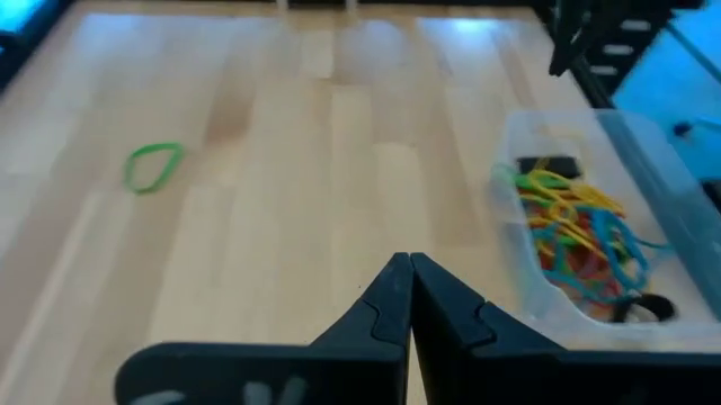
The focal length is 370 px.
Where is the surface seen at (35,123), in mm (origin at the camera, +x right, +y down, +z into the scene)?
(-360, -92, 396)

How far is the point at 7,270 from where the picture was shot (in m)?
0.30

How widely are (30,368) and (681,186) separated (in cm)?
60.5

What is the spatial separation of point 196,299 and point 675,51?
2877mm

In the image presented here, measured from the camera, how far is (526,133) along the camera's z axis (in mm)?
426

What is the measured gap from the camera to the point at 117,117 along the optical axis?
1.339 feet

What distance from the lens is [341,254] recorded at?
1.063 feet

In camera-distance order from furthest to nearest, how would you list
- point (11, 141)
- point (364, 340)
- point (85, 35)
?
point (85, 35) > point (11, 141) > point (364, 340)

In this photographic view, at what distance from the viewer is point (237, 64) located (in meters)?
0.47

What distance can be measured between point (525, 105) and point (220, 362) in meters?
0.49

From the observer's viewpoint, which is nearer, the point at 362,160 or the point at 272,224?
the point at 272,224

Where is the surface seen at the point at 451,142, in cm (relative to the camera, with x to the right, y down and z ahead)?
(9.8, -7.3, 41.1)

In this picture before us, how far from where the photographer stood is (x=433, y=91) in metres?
0.46

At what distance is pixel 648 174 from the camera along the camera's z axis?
39.5 centimetres

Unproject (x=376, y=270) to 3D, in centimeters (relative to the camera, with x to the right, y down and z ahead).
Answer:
(1.1, 5.5, 31.7)

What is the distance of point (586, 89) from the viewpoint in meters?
0.48

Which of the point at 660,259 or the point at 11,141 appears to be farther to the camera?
the point at 11,141

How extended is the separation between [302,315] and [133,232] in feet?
0.57

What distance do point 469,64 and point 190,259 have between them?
0.42 m

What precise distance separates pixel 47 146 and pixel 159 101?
11.9 centimetres

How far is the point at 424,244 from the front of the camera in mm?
334

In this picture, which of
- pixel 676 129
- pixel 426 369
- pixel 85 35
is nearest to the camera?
pixel 426 369

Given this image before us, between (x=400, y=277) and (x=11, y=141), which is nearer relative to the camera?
(x=400, y=277)
